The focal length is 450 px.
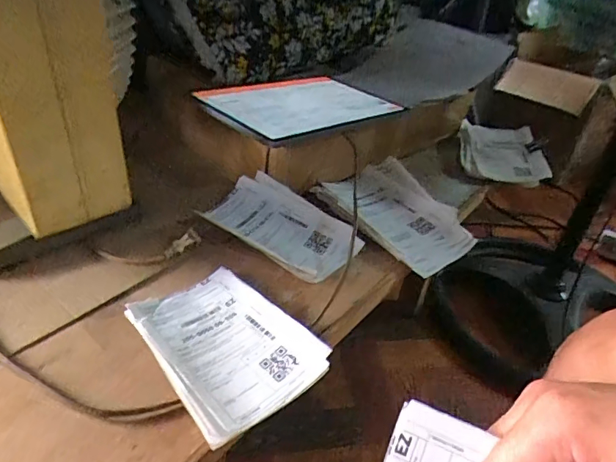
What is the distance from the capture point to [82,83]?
1.217 ft

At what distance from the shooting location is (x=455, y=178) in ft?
2.139

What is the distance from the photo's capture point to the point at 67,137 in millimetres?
378

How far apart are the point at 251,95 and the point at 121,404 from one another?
1.217 ft

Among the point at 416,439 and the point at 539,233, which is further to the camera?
the point at 539,233

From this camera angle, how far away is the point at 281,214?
516 mm

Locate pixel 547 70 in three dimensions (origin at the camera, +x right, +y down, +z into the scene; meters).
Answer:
(0.914, -0.614, 1.726)

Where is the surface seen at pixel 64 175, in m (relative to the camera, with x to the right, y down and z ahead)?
(-0.211, -0.048, 0.392)

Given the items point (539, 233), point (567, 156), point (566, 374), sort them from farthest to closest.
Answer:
point (567, 156)
point (539, 233)
point (566, 374)

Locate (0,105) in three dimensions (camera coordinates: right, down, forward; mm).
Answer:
(-231, -94, 340)

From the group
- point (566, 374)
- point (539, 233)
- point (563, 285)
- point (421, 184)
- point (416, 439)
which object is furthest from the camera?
point (539, 233)

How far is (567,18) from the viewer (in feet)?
6.578

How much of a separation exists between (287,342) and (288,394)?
0.154 feet

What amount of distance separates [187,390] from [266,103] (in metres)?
0.345

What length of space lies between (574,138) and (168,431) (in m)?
1.546

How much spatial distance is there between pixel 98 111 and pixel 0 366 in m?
0.216

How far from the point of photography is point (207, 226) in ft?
1.559

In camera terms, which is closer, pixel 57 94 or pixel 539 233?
pixel 57 94

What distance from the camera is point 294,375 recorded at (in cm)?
34.9

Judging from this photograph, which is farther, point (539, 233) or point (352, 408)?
point (539, 233)

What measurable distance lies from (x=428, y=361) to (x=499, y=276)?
290 millimetres

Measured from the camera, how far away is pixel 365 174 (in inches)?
23.48

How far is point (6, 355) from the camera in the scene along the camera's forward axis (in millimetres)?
348
